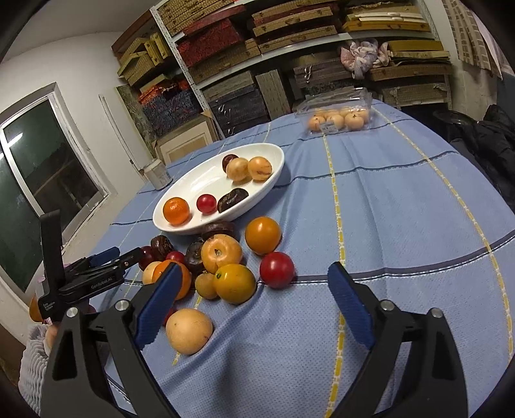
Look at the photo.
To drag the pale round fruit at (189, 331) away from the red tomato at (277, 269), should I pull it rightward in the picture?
No
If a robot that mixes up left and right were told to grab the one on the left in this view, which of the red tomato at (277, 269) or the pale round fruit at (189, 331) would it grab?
The red tomato
